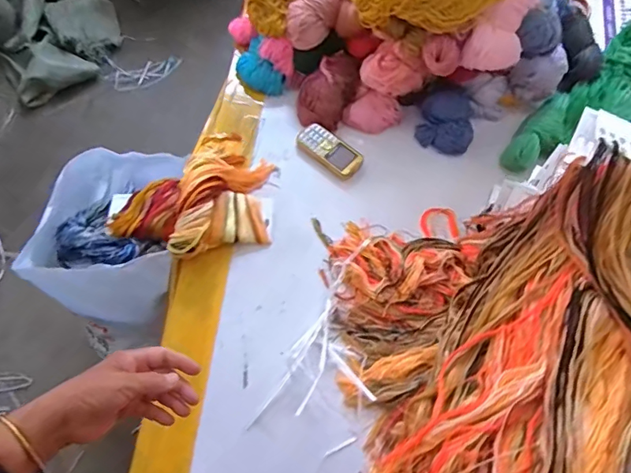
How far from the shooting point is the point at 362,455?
2.072 feet

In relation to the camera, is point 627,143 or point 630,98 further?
point 630,98

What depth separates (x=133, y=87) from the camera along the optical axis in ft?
5.713

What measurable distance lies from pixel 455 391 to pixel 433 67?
50.0cm

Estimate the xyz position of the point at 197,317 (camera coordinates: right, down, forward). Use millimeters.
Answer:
(-184, 127, 711)

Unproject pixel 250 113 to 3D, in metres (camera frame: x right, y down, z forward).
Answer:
(-0.126, -0.235, 0.880)

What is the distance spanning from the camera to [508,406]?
0.485 m

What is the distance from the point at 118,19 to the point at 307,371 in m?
1.718

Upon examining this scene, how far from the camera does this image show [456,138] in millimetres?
833

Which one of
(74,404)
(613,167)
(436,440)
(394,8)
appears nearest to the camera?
(74,404)

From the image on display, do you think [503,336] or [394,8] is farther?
[394,8]

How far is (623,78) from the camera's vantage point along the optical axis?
905mm

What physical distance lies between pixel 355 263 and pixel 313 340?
0.457ft

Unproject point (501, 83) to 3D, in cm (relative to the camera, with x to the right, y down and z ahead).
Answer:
(33.5, -27.6, 85.1)

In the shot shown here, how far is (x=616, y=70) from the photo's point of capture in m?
0.922

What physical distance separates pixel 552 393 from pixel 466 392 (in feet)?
0.322

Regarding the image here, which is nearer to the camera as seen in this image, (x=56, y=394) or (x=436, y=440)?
(x=56, y=394)

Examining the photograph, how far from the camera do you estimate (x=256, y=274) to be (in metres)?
0.745

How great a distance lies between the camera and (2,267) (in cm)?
142.1

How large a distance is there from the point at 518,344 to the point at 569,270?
0.100 m

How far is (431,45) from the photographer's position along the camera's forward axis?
0.733 metres

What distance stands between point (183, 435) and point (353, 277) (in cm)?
33.8

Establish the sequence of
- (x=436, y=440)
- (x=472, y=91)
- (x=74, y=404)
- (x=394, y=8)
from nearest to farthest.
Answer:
(x=74, y=404) → (x=436, y=440) → (x=394, y=8) → (x=472, y=91)
